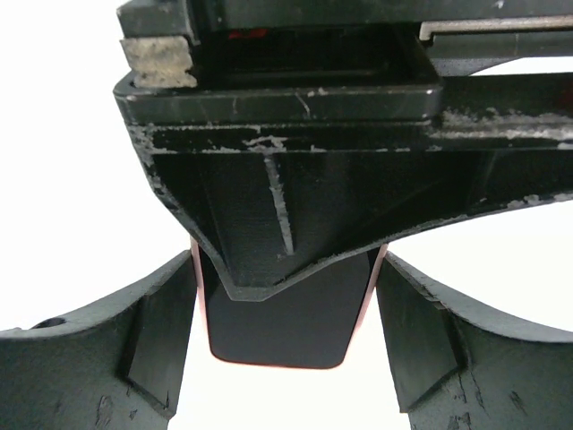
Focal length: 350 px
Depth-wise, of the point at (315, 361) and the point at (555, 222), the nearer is the point at (315, 361).
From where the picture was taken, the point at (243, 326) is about 6.3 inches away.
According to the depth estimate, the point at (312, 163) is 3.0 inches from the camera.
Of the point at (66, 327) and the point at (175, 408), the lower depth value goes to the point at (66, 327).
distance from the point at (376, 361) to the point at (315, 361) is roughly 7.9 inches
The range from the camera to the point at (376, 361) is 13.7 inches.
